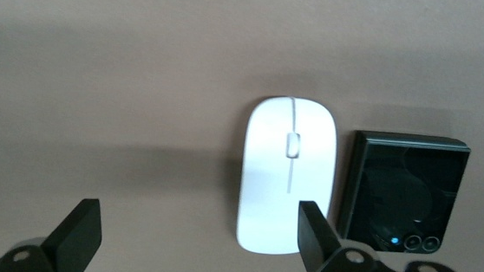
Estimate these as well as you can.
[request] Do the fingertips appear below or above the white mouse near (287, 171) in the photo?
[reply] below
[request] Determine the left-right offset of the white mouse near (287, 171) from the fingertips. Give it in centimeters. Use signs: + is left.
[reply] -5.1
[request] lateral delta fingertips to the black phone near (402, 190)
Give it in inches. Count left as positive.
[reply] -5.2
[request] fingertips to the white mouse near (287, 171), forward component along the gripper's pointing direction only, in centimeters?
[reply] 4.2
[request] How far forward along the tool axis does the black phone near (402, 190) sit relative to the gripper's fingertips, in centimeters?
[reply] 6.0
